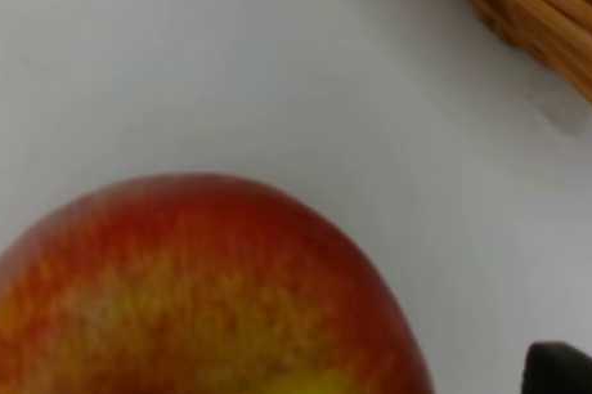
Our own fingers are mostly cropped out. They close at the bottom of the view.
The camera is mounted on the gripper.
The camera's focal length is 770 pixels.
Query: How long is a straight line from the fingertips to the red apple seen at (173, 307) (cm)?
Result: approx. 2.3 cm
